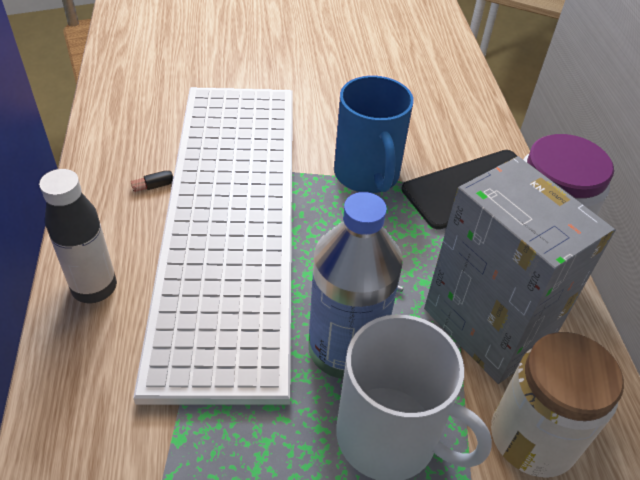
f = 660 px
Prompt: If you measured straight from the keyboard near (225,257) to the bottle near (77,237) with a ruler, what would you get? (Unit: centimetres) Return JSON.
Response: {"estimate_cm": 14.6}

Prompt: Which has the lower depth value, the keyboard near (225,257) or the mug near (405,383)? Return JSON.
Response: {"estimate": "mug"}

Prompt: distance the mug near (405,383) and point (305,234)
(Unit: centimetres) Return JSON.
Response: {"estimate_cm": 20.5}

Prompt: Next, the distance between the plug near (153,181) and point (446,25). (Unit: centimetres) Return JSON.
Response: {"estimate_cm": 52.9}

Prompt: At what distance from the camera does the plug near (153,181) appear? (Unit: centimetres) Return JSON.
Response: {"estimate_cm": 72.5}

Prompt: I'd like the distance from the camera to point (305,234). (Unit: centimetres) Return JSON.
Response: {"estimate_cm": 69.7}

